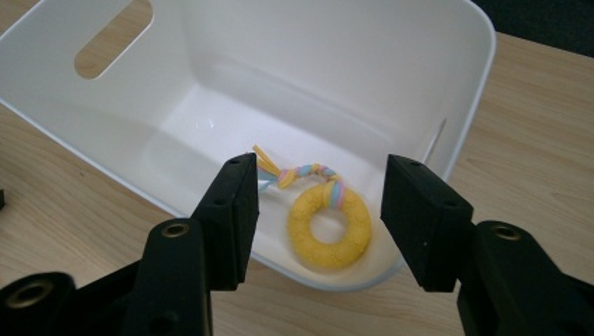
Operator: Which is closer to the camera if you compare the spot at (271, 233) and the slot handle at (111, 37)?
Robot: The spot at (271, 233)
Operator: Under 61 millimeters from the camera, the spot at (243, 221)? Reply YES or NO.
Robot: NO
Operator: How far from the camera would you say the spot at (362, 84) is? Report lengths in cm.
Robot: Around 27 centimeters
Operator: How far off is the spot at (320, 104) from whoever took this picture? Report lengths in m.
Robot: Around 0.31 meters
